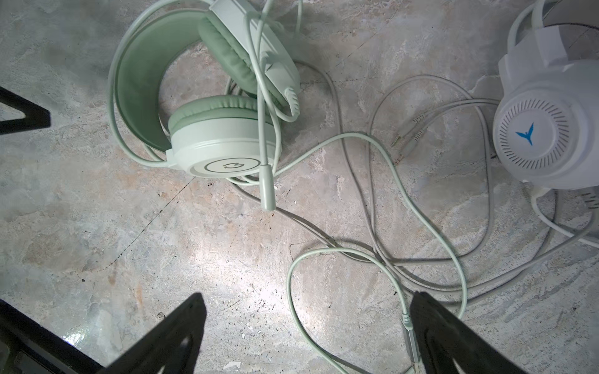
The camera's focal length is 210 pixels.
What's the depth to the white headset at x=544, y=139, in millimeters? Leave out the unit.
172

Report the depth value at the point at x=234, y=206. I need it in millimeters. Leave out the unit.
260

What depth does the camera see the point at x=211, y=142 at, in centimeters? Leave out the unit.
16.9

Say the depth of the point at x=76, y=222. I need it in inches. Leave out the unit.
11.0

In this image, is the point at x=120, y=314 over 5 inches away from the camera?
Yes

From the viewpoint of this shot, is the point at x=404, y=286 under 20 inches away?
Yes

